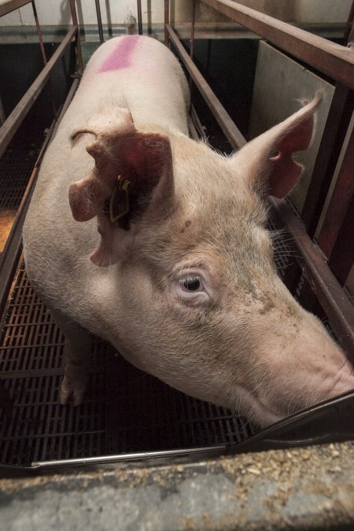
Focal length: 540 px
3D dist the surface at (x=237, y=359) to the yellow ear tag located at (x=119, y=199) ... 0.247 m.
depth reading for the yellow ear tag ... 0.667 m.
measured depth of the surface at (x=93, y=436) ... 0.975 m.
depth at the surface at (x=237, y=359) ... 0.676 m.
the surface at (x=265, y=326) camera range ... 0.659 m.
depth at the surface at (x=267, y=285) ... 0.678 m.
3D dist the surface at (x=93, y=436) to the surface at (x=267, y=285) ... 0.488 m.
